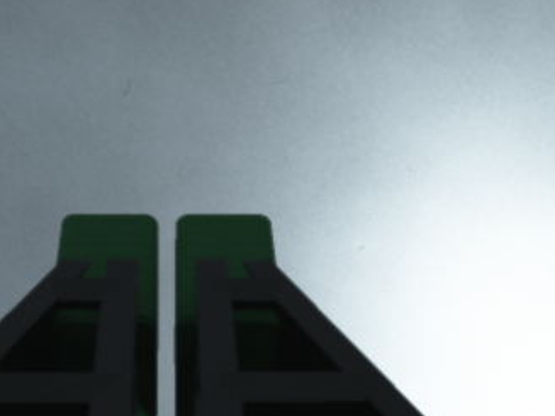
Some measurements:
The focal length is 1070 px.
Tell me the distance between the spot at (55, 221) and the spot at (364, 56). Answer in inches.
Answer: 2.6 in.
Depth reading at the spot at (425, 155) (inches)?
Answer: 7.8 in.
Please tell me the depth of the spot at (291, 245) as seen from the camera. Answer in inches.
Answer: 8.2 in.
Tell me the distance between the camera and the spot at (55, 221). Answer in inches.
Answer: 7.8 in.
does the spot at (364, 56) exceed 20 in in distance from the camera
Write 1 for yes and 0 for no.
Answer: 0
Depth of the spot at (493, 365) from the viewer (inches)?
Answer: 9.2 in.
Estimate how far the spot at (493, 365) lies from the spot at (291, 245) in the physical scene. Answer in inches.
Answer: 2.2 in.
